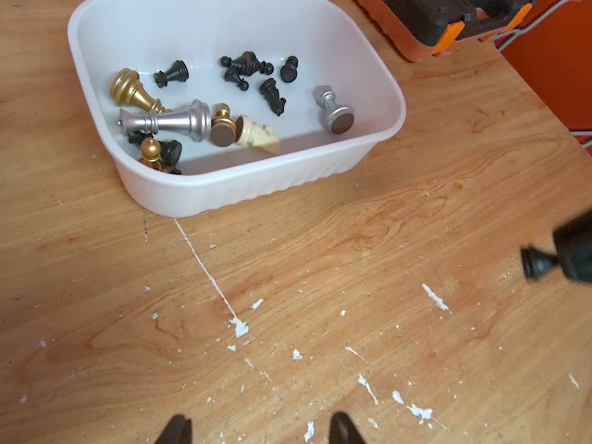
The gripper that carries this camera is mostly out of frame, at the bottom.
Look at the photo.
what correction lines the end effector up with the black pawn @ <175, 74>? horizontal and vertical
A rough figure will do. Answer in a sentence.
Answer: You'd go 0.07 meters left and 0.07 meters up.
Need the left-right offset of the white storage box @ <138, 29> wrt the fingertips. A rough figure will do. Tell me briefly.
Answer: About 0.10 meters left.
What is the vertical displacement of the white storage box from the gripper axis in the gripper frame? A rough figure will do. Tell me briefly.
Answer: Around 0.10 meters up, I think.
fingertips to the white storage box, forward component along the tool axis only? A rough figure will do. Tell me briefly.
Answer: Close to 0.25 meters.
